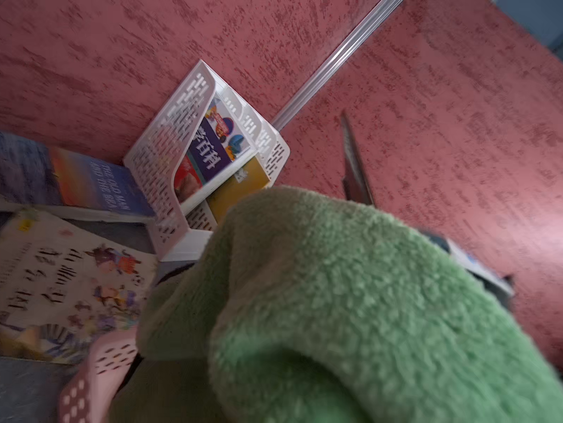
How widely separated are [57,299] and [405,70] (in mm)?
904

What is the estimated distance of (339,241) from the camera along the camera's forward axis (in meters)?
0.057

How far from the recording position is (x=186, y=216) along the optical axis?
1.763 feet

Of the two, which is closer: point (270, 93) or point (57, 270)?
point (57, 270)

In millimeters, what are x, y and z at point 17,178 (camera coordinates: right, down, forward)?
(-357, -42, 335)

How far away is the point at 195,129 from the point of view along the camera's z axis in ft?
1.503

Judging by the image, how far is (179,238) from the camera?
435 millimetres

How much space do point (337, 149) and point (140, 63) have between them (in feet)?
1.819

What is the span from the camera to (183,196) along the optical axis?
0.484 meters

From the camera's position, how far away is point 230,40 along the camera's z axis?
0.479 metres

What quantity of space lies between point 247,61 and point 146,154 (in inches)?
11.69

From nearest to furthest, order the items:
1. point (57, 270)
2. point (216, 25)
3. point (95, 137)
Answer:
1. point (57, 270)
2. point (216, 25)
3. point (95, 137)

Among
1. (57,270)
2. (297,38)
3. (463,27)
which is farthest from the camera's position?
(463,27)

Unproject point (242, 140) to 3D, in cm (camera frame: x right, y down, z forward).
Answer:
(-7.4, -13.0, 46.3)

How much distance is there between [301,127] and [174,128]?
44.4 cm

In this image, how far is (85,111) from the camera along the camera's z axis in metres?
0.421

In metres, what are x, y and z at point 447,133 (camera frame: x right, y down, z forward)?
(0.476, -0.210, 0.657)

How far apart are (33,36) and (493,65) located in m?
0.957

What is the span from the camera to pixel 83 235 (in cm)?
36.3

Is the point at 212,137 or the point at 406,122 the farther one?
the point at 406,122

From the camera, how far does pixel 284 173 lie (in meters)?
0.832

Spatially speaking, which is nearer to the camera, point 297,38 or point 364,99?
point 297,38

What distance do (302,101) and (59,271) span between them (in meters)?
0.724
